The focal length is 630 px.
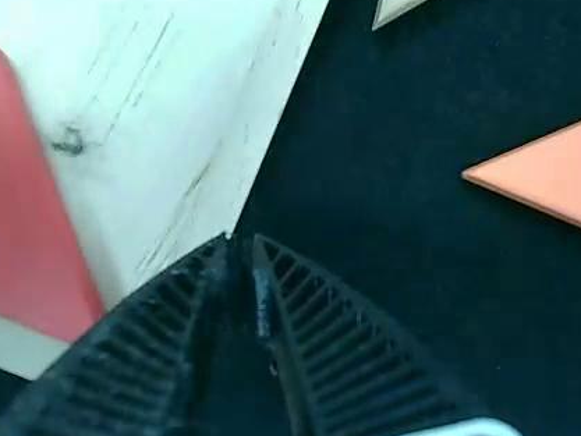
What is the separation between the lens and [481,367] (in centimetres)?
15.2

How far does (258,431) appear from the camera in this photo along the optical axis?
0.150 meters

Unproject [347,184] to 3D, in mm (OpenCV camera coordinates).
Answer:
(13, -8, 148)

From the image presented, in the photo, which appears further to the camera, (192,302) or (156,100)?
(156,100)

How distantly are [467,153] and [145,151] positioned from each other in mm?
75

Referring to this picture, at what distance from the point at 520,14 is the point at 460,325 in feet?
0.248

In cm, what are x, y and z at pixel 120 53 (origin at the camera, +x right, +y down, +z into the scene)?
(-3.9, -3.8, 14.3)

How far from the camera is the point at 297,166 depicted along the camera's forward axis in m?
0.147

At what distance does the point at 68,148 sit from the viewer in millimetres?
143

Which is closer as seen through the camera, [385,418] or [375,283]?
[385,418]

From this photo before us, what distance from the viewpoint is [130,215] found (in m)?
0.144

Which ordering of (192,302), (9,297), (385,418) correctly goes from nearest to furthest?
(385,418) < (192,302) < (9,297)

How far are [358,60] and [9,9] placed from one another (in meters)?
0.081

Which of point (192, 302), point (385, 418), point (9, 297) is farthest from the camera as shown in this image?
point (9, 297)

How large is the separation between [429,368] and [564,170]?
0.235 ft

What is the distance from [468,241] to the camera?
150 mm

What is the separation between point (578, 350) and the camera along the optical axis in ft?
0.504

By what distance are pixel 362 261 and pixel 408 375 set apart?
0.055 metres

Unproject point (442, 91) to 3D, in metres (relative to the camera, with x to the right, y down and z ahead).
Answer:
(0.036, -0.030, 0.149)

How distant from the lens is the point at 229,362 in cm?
14.8

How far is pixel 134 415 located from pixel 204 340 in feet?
0.071

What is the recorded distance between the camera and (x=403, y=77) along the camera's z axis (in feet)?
0.486
